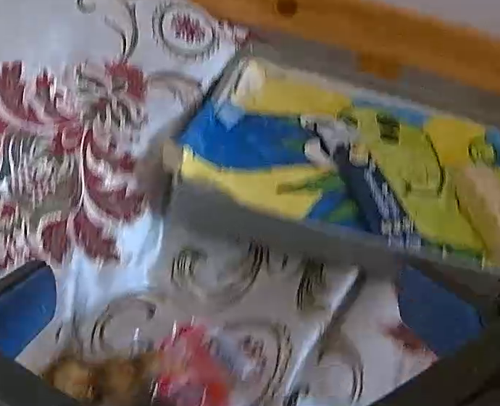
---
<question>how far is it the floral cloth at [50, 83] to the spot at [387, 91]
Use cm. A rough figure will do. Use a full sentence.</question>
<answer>The direct distance between the floral cloth at [50, 83] and the spot at [387, 91] works out to 34 centimeters.</answer>
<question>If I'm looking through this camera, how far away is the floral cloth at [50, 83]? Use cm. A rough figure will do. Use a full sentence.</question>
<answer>In camera coordinates, the floral cloth at [50, 83] has a depth of 38 centimeters.</answer>
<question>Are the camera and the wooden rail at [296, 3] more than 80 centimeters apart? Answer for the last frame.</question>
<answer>nope</answer>
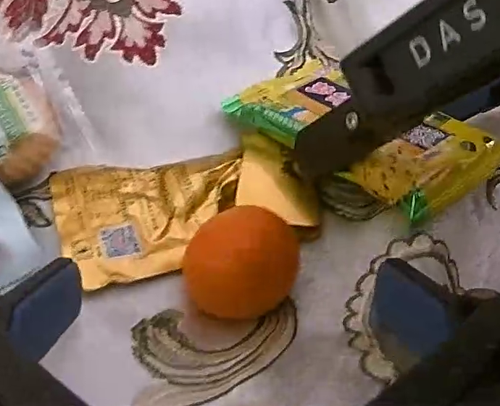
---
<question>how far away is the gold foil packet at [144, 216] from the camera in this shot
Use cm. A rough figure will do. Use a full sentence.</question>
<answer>The gold foil packet at [144, 216] appears at a camera distance of 19 centimeters.</answer>
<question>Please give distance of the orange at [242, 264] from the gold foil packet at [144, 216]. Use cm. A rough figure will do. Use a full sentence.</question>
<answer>A straight line from the orange at [242, 264] to the gold foil packet at [144, 216] would be 5 centimeters long.</answer>
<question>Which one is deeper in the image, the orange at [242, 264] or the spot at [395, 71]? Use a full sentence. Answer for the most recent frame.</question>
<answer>Between the orange at [242, 264] and the spot at [395, 71], the one that lies farther from the camera is the orange at [242, 264].</answer>
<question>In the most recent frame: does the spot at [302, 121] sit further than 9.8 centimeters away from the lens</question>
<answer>yep</answer>
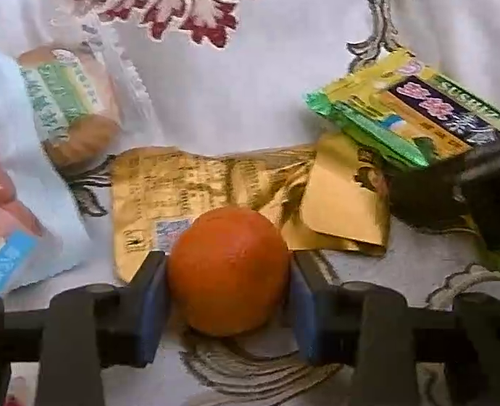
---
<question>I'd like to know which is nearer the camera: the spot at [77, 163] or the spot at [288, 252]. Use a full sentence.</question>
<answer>Of the two, the spot at [77, 163] and the spot at [288, 252], the one nearest the camera is the spot at [288, 252].</answer>
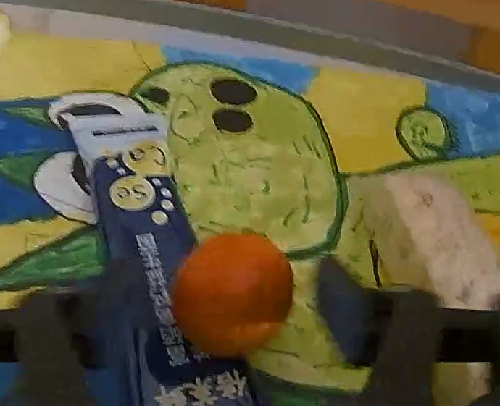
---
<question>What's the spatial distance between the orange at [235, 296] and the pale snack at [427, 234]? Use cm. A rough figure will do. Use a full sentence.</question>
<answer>The orange at [235, 296] and the pale snack at [427, 234] are 9 centimeters apart.</answer>
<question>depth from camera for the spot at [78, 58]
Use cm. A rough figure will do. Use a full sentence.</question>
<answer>Relative to the camera, the spot at [78, 58] sits at a depth of 27 centimeters.</answer>
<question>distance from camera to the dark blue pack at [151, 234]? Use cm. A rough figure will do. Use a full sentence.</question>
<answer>The image puts the dark blue pack at [151, 234] at a depth of 19 centimeters.</answer>
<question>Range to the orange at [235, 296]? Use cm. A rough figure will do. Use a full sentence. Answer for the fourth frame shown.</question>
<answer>The orange at [235, 296] appears at a camera distance of 14 centimeters.</answer>
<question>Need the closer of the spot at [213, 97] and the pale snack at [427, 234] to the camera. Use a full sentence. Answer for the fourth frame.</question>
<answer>Between the spot at [213, 97] and the pale snack at [427, 234], the one more in the foreground is the pale snack at [427, 234].</answer>
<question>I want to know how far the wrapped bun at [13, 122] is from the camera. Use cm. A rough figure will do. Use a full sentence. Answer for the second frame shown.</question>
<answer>The wrapped bun at [13, 122] has a depth from the camera of 19 centimeters.</answer>
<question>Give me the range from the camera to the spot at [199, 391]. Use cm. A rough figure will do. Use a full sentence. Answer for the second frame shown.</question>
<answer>The camera depth at the spot at [199, 391] is 15 centimeters.</answer>
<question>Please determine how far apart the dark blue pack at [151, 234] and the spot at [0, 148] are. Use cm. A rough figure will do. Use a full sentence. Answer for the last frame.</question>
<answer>Measured in 3D, the distance from the dark blue pack at [151, 234] to the spot at [0, 148] is 9 centimeters.</answer>
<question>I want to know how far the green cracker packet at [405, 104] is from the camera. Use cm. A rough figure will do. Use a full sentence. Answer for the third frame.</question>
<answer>The camera is separated from the green cracker packet at [405, 104] by 19 centimeters.</answer>
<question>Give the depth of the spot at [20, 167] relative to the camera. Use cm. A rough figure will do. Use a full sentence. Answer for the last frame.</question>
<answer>Seen from the camera, the spot at [20, 167] lies at a depth of 22 centimeters.</answer>
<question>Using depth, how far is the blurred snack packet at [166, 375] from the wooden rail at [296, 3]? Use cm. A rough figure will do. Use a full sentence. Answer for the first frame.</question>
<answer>The estimated distance from the wooden rail at [296, 3] to the blurred snack packet at [166, 375] is 39 centimeters.</answer>
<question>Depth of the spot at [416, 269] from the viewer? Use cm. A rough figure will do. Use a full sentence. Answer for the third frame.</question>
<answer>The spot at [416, 269] lies at roughly 16 centimeters from the camera.</answer>
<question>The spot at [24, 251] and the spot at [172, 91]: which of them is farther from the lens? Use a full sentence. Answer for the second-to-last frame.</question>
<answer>Comparing how far the spot at [24, 251] and the spot at [172, 91] are from the camera, the farther is the spot at [172, 91].</answer>
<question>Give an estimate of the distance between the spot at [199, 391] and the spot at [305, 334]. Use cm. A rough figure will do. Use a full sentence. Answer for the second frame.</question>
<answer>The spot at [199, 391] and the spot at [305, 334] sit about 4 centimeters from each other.</answer>
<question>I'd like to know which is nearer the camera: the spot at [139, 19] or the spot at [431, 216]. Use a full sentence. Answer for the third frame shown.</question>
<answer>Of the spot at [139, 19] and the spot at [431, 216], the one in front from the camera's view is the spot at [431, 216].</answer>
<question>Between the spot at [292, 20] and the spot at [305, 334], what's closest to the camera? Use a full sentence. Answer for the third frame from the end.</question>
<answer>In the comparison between the spot at [292, 20] and the spot at [305, 334], the closer to the camera is the spot at [305, 334].</answer>
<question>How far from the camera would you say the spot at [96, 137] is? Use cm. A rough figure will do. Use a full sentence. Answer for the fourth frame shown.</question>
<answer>The spot at [96, 137] appears at a camera distance of 23 centimeters.</answer>
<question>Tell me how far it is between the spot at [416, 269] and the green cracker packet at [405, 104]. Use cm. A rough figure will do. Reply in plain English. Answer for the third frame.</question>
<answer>Straight-line distance, the spot at [416, 269] to the green cracker packet at [405, 104]: 6 centimeters.</answer>
